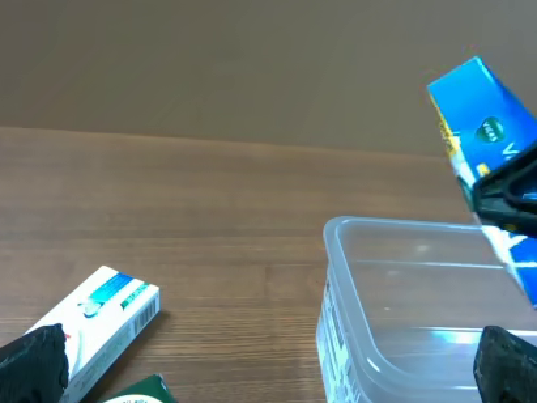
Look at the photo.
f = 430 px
In the photo, the tub at [404, 334] is found to the right of the gripper.
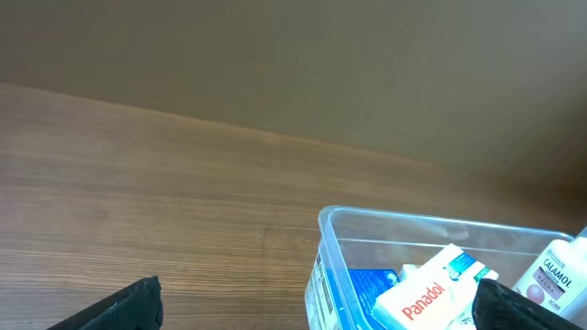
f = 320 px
In the photo, the Panadol box at [429, 297] is found to the right of the gripper.
